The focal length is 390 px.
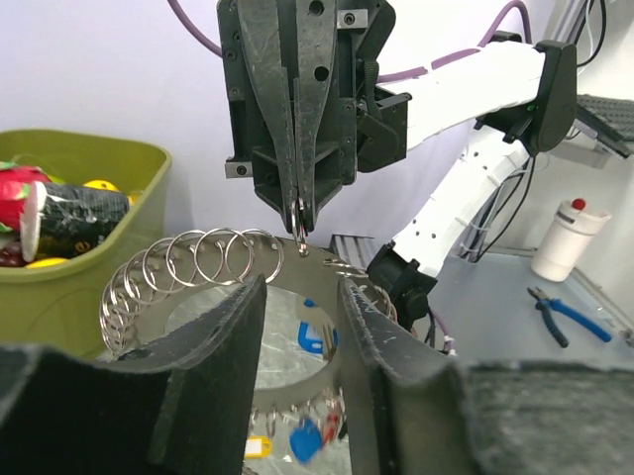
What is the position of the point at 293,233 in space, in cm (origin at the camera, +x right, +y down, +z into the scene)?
(-0.9, -0.3, 16.1)

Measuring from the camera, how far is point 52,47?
0.610m

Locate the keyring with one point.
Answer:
[297, 388]

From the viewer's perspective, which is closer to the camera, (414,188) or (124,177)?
(124,177)

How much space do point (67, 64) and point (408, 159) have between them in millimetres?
617

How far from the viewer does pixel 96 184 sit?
57.8 cm

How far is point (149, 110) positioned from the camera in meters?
0.670

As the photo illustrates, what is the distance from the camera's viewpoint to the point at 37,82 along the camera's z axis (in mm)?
634

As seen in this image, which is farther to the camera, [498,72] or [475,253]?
[475,253]

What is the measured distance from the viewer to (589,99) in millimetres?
572

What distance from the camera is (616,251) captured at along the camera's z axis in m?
0.942

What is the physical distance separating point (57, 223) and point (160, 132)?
30.4cm

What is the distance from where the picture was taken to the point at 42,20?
59.0 cm

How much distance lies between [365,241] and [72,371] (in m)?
0.808

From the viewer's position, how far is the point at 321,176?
220mm

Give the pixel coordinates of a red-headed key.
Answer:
(331, 429)

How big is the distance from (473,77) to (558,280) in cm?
63.6

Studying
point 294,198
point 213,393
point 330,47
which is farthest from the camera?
point 330,47

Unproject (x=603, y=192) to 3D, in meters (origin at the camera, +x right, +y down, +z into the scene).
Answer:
(0.641, -0.106, 0.854)

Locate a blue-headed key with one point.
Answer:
[306, 441]
